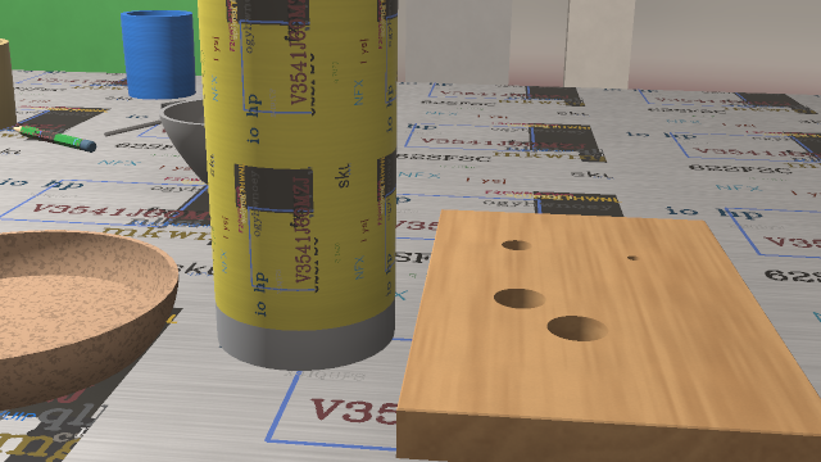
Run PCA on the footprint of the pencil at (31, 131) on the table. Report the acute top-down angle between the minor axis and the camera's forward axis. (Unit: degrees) around 36 deg
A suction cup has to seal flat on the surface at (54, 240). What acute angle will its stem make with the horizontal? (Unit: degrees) around 8 deg
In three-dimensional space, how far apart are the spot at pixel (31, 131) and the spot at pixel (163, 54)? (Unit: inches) around 6.3 in
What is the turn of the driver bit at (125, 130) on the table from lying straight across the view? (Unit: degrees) around 58 deg
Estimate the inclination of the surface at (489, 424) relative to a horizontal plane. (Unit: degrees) around 90 deg
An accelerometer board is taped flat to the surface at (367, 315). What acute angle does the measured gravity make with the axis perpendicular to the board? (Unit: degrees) around 89 deg
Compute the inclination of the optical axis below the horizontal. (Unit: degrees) around 19 deg
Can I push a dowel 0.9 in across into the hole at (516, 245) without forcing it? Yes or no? no
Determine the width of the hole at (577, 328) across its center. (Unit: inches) around 0.8 in
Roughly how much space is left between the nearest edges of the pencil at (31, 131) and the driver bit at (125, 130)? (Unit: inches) around 1.2 in
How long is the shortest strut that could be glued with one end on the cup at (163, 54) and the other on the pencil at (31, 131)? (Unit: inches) around 5.6 in
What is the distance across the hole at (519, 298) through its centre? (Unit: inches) around 0.7 in
